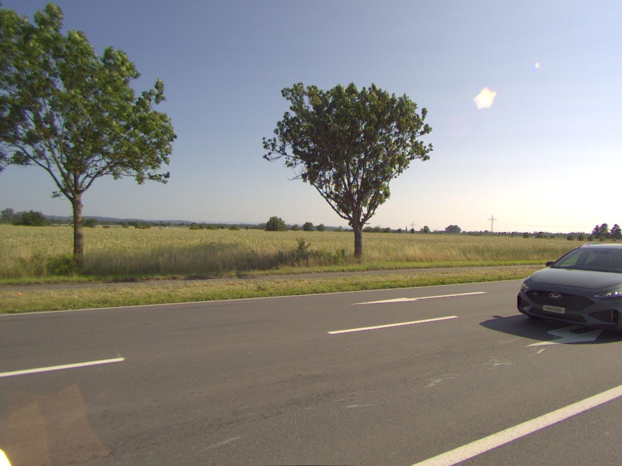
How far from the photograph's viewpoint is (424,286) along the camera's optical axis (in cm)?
1200

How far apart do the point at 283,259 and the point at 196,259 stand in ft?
14.9

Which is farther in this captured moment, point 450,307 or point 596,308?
point 450,307

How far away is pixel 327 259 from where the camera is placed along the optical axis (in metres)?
21.4

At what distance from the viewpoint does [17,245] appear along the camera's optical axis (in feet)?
61.6

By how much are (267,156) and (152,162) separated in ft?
20.2

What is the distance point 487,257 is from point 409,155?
11.0 m

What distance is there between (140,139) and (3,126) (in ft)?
19.9

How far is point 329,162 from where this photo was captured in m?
21.3

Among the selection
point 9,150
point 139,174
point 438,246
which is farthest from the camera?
point 438,246

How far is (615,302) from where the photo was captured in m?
6.10

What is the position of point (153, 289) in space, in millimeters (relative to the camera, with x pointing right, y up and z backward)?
(-4206, -1469, -10238)

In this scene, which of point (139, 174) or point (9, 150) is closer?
point (9, 150)

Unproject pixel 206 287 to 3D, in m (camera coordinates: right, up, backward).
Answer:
(-3.02, -1.51, -11.02)

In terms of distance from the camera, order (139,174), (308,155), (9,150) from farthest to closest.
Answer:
(308,155)
(139,174)
(9,150)

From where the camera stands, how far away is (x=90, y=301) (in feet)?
27.2

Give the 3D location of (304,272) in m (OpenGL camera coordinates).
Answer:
(-0.30, -1.73, -17.68)

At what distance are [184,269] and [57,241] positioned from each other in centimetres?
882

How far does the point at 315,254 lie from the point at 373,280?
8962 mm

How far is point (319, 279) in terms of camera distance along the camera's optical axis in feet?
43.6

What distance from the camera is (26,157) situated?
1648 cm

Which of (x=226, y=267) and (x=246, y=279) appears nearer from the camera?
(x=246, y=279)

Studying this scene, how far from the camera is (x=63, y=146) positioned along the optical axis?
1500 centimetres
